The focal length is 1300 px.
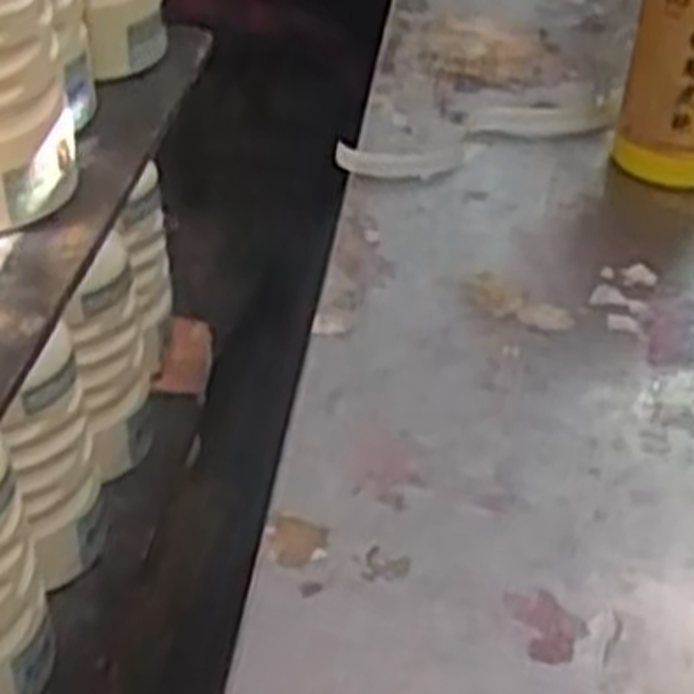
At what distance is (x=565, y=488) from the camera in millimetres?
604

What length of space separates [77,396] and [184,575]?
0.297m

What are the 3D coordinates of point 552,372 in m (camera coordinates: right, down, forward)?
(0.105, 0.013, 0.672)

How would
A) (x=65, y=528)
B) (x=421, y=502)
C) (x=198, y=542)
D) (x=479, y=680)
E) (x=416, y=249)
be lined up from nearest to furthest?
(x=479, y=680) < (x=421, y=502) < (x=416, y=249) < (x=65, y=528) < (x=198, y=542)

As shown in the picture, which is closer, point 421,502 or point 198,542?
point 421,502

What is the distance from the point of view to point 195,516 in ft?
3.632

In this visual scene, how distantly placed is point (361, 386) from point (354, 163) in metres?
0.206

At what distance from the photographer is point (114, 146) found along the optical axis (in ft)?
2.655

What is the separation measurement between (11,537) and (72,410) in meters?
0.109

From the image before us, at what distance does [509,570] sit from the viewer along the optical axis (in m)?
0.553

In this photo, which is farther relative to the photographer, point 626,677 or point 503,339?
point 503,339

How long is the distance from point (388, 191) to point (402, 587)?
335 millimetres

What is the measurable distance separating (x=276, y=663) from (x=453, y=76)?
541 millimetres

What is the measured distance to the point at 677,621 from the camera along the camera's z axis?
54.6 centimetres

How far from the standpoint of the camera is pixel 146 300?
0.955m

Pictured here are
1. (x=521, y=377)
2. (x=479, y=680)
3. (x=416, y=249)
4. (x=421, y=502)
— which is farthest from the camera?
(x=416, y=249)

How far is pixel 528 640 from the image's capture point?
52.3cm

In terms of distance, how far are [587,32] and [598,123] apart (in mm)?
135

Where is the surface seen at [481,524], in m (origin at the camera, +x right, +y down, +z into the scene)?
(0.059, 0.078, 0.573)

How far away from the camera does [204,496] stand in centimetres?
111.5

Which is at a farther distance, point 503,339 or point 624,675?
point 503,339

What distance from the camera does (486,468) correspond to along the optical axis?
59.8 centimetres

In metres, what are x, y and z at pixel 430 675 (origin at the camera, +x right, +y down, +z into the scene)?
(0.032, 0.128, 0.504)
